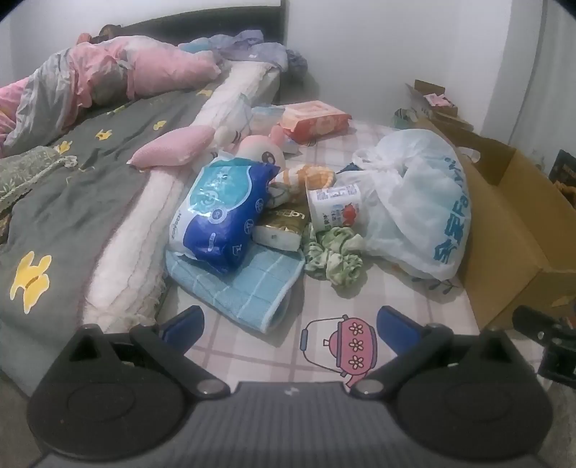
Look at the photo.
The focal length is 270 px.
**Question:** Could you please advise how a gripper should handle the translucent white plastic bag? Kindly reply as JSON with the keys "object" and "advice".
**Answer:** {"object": "translucent white plastic bag", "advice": "Pinch a gathered fold of the plastic gently and lift slowly so that it does not tear or spill anything inside."}

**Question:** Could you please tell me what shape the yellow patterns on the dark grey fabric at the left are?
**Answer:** The yellow patterns on the dark grey fabric are shaped like flowers.

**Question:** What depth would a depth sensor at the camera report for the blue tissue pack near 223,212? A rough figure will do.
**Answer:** around 251 mm

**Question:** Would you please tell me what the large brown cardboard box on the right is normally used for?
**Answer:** A cardboard box is normally used for storing or transporting things.

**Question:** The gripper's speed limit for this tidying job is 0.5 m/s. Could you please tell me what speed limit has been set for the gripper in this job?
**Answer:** The gripper's speed limit is set to 0.5 m/s.

